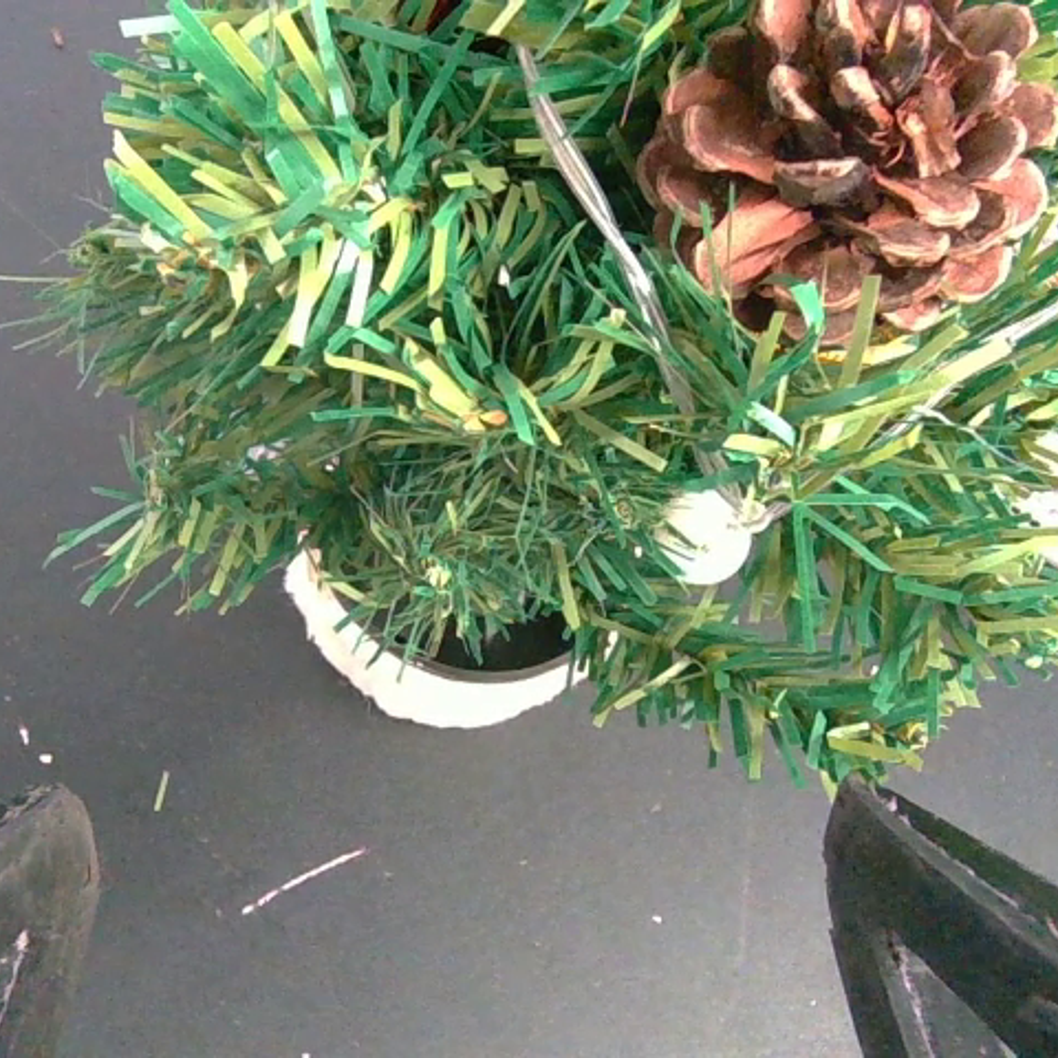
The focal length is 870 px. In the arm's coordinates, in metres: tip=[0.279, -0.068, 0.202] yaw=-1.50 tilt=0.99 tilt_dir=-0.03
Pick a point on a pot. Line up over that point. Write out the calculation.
Pot: at (413, 686)
Where the gripper would land: (372, 970)
Offset right in the picture ≈ 0.006 m
Offset up in the picture ≈ 0.076 m
Picture right, in the arm's axes = (cos(yaw), sin(yaw)) = (cos(-1.50), sin(-1.50)) = (0.071, -0.997)
Picture up, in the arm's axes = (-sin(yaw), cos(yaw)) = (0.997, 0.071)
Move = offset right × picture right + offset up × picture up = 0.006 × (0.071, -0.997) + 0.076 × (0.997, 0.071) = (0.076, -0.001) m
Target = tip + move = (0.279, -0.068) + (0.076, -0.001) = (0.355, -0.069) m
Length of the move = √(0.076² + (-0.001)²) = 0.076 m
Lined up before the move (within 0.02 m)? 0.076 ≥ 0.02, so no
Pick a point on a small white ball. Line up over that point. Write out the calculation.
Small white ball: at (706, 534)
Where the gripper would land: (372, 970)
Offset right in the picture ≈ 0.038 m
Offset up in the picture ≈ 0.047 m
Picture right, in the arm's axes = (cos(yaw), sin(yaw)) = (cos(-1.50), sin(-1.50)) = (0.071, -0.997)
Picture up, in the arm's axes = (-sin(yaw), cos(yaw)) = (0.997, 0.071)
Move = offset right × picture right + offset up × picture up = 0.038 × (0.071, -0.997) + 0.047 × (0.997, 0.071) = (0.050, -0.035) m
Target = tip + move = (0.279, -0.068) + (0.050, -0.035) = (0.329, -0.103) m
Length of the move = √(0.050² + (-0.035)²) = 0.061 m
Lined up before the move (within 0.02 m)? 0.061 ≥ 0.02, so no
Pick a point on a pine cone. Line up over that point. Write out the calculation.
Pine cone: at (840, 133)
Where the gripper would land: (372, 970)
Offset right in the picture ≈ 0.031 m
Offset up in the picture ≈ 0.059 m
Picture right, in the arm's axes = (cos(yaw), sin(yaw)) = (cos(-1.50), sin(-1.50)) = (0.071, -0.997)
Picture up, in the arm's axes = (-sin(yaw), cos(yaw)) = (0.997, 0.071)
Move = offset right × picture right + offset up × picture up = 0.031 × (0.071, -0.997) + 0.059 × (0.997, 0.071) = (0.061, -0.027) m
Target = tip + move = (0.279, -0.068) + (0.061, -0.027) = (0.340, -0.095) m
Length of the move = √(0.061² + (-0.027)²) = 0.067 m
Lined up before the move (within 0.02 m)? 0.067 ≥ 0.02, so no
